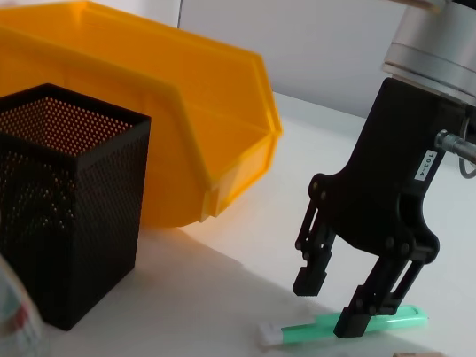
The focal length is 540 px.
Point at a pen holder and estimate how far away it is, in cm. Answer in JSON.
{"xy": [88, 241], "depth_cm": 29.1}
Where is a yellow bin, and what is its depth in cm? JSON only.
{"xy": [204, 92], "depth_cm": 48.4}
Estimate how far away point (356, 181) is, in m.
0.30
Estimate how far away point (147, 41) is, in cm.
48.9
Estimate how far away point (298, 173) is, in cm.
55.8
